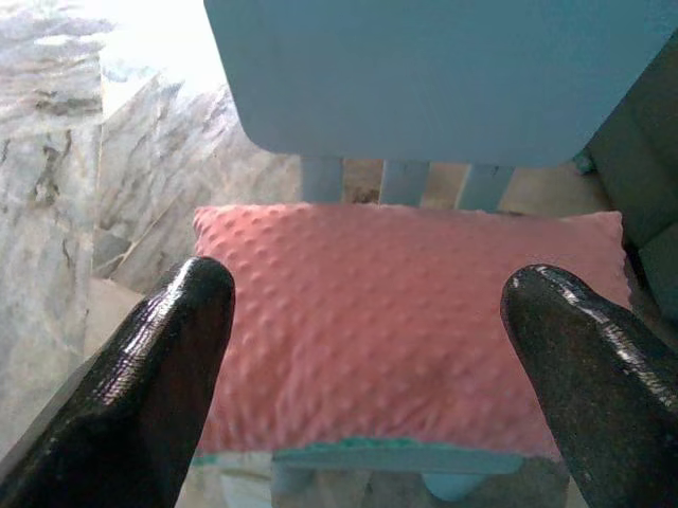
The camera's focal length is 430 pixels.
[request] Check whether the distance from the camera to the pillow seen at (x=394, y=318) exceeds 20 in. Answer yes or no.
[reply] No.
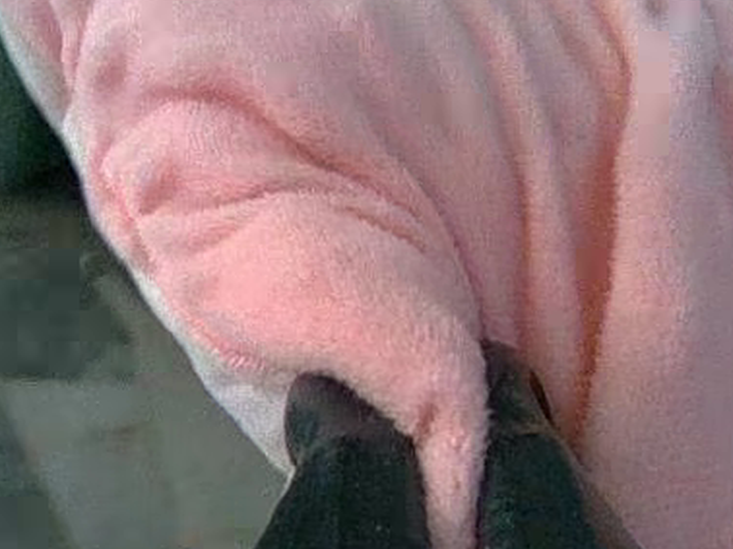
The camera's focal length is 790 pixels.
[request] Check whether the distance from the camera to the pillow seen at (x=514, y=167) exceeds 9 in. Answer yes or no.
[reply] No.
